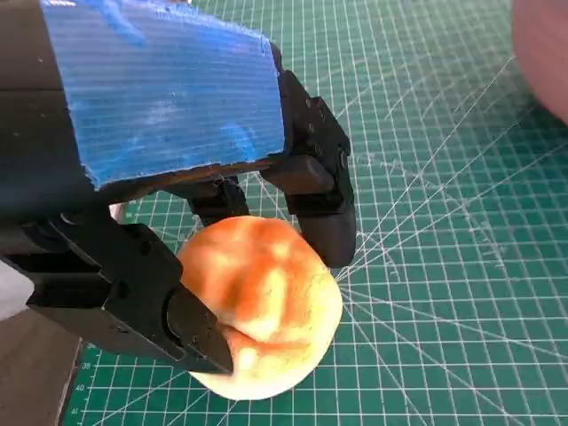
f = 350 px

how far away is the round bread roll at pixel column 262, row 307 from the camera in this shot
10.9 cm.
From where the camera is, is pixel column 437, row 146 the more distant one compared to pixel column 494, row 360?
Yes.
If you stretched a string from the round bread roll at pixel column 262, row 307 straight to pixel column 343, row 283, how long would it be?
7.8 cm.
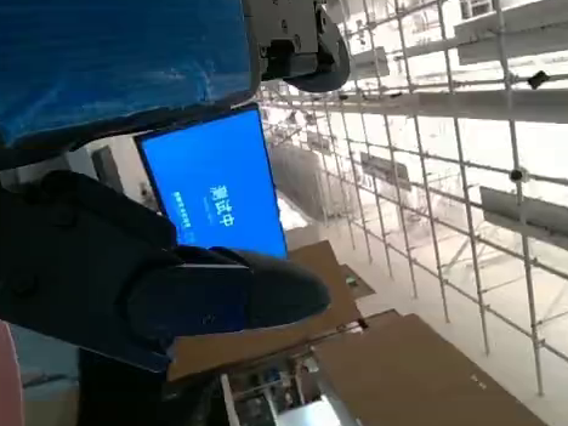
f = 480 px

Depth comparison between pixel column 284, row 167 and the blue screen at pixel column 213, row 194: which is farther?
Pixel column 284, row 167.
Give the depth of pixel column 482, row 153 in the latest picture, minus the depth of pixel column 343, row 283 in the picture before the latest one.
349.1 cm.
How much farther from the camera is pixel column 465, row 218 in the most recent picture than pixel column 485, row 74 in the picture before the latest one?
383.3 cm.
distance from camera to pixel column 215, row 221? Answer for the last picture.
142.9 cm.
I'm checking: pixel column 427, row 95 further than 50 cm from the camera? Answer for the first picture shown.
No.
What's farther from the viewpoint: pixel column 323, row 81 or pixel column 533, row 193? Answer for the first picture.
Pixel column 323, row 81.
